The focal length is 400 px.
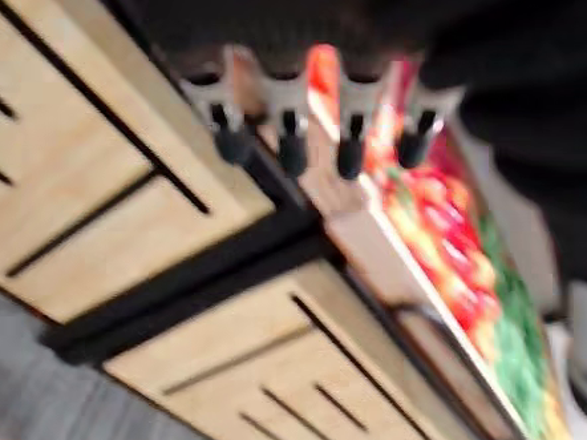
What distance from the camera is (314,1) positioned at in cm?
6.4

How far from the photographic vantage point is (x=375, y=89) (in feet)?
0.437

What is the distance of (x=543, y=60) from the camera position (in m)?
0.063

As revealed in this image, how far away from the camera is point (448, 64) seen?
6.6 cm

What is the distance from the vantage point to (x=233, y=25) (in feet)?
0.246

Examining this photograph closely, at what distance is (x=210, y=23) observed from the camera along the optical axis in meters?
0.075

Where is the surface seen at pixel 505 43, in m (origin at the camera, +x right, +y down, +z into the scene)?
(0.031, -0.026, 0.060)

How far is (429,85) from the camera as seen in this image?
0.072 metres

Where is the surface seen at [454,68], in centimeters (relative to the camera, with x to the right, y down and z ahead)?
(2.6, -2.4, 6.6)

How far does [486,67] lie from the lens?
0.065 meters

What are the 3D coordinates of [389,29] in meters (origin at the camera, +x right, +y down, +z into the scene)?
(0.015, -0.028, 0.062)

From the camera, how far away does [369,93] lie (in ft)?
0.452
